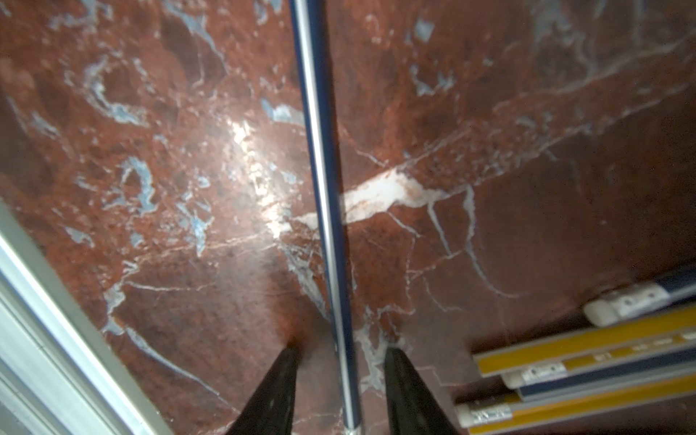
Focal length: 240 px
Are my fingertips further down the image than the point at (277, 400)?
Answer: no
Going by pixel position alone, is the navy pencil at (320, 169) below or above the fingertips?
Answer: above
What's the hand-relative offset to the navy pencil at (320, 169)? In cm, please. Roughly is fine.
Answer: left: 1, up: 7, forward: 1
